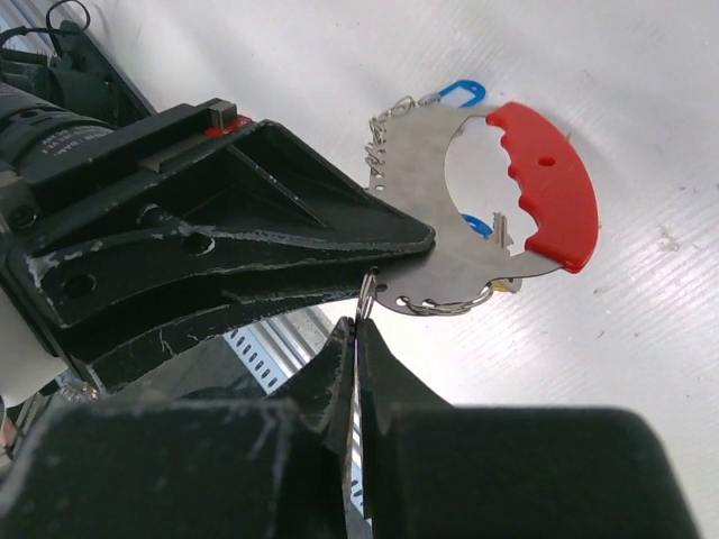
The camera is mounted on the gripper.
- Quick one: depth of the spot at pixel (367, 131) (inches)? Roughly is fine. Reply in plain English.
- I'd estimate 13 inches.
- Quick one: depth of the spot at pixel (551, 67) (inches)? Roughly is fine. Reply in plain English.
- I'd estimate 11 inches.
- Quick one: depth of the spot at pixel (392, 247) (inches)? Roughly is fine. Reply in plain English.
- I'd estimate 6 inches.
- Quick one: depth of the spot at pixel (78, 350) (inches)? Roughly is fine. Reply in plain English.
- I'd estimate 5 inches.
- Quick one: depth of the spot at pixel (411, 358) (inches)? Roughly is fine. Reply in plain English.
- I'd estimate 14 inches.
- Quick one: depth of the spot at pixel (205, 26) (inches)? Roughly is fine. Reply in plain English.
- I'd estimate 15 inches.
